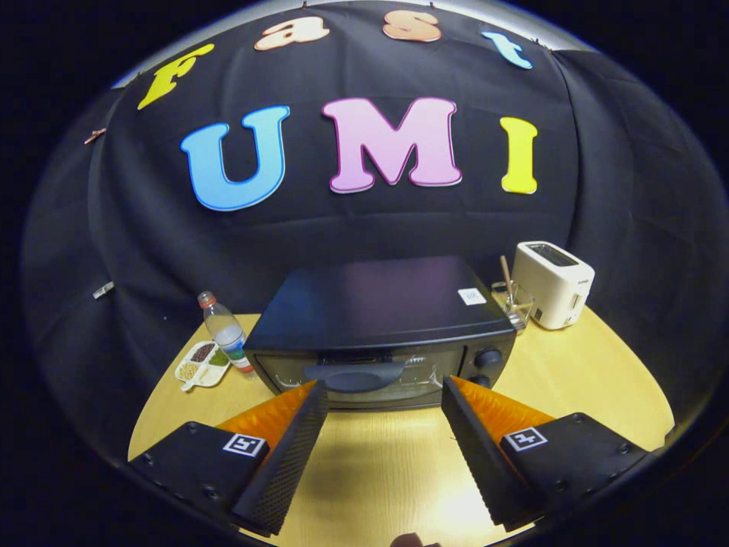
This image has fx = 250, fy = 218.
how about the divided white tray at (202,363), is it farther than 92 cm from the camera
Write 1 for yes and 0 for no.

0

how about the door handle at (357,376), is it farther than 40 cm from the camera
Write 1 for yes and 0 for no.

0

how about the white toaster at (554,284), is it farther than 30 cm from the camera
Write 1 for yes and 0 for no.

1

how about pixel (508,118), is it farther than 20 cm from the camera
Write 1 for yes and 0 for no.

1

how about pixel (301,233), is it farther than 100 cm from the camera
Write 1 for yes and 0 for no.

0

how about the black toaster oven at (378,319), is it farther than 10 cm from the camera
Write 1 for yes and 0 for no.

1

